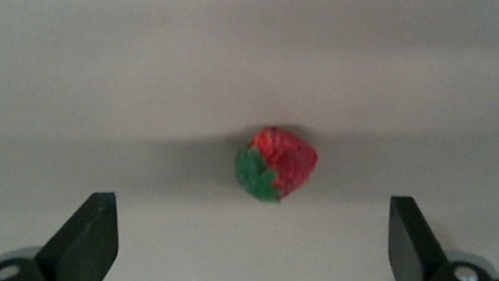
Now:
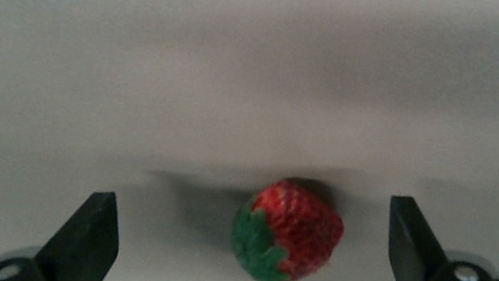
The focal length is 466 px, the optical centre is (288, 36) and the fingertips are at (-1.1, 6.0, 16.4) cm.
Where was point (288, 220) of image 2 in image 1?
[276, 152]
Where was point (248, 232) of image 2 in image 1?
[248, 163]
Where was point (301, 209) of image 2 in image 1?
[284, 143]
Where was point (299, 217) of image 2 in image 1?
[283, 149]
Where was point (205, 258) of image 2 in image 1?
[212, 189]
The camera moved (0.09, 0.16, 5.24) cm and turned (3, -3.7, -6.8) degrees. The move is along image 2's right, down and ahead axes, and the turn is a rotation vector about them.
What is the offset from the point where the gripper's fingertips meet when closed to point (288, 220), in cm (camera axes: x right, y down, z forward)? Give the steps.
Match in image 1: (276, 152)
Lens distortion: small
Without the rotation = (276, 152) rotated by (-3, 3.7, 6.8) degrees = (291, 178)
Disparity in y = 178 - 220 = -42 px
Pixels from centre = 178 - 36 = 142 px
Depth = (focal length * move down - pixels from centre * move ahead) / disparity = (466 * 0.16 - 142 * 5.24) / (-42) = (74.56 - 744.08) / (-42) = -669.52 / (-42) = 15.9 cm
Right of the camera = (x - centre x) * depth / focal length = (288 - 288) * 15.9 / 466 = 0.0 cm
Down from the camera = (y - centre y) * depth / focal length = (220 - 36) * 15.9 / 466 = 6.3 cm
Offset = (right, down, depth) - fingertips = (0.0, 6.3, 15.9) - (-1.1, 6.0, 16.4) = (1.1, 0.3, -0.5) cm
Is that point where the fingertips would close? yes
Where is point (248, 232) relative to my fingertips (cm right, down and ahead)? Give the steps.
Match in image 1: (248, 163)
Lens distortion: small
Without the rotation = (248, 163) rotated by (-3, 3.7, 6.8) degrees = (261, 185)
Disparity in y = 185 - 232 = -47 px
Pixels from centre = 185 - 36 = 149 px
Depth = (focal length * move down - pixels from centre * move ahead) / disparity = (466 * 0.16 - 149 * 5.24) / (-47) = (74.56 - 780.76) / (-47) = -706.2 / (-47) = 15.0 cm
Right of the camera = (x - centre x) * depth / focal length = (248 - 288) * 15.0 / 466 = -1.3 cm
Down from the camera = (y - centre y) * depth / focal length = (232 - 36) * 15.0 / 466 = 6.3 cm
Offset = (right, down, depth) - fingertips = (-1.3, 6.3, 15.0) - (-1.1, 6.0, 16.4) = (-0.2, 0.3, -1.4) cm
Is that point where the fingertips would close? yes
